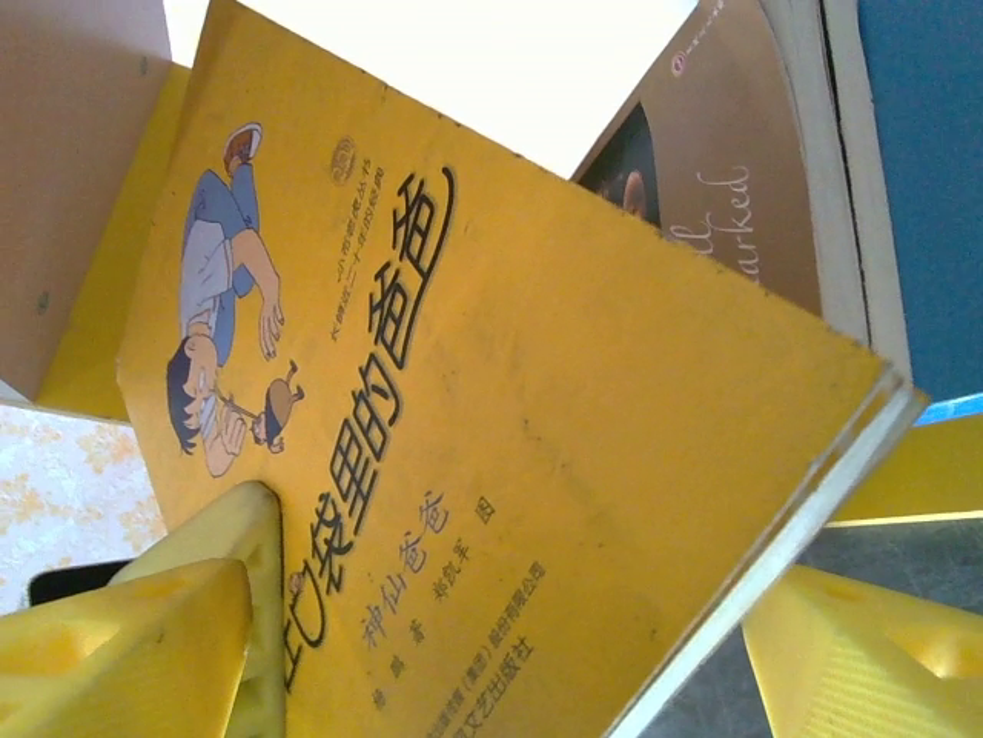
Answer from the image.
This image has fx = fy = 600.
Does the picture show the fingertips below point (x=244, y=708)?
no

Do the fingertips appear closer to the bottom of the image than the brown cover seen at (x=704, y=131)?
yes

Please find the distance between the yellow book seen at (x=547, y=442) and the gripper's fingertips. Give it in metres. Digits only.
0.029

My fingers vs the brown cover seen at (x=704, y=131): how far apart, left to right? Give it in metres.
right: 0.071

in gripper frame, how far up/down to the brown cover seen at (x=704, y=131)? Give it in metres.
up: 0.054

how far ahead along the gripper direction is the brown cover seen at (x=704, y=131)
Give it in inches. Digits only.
6.0

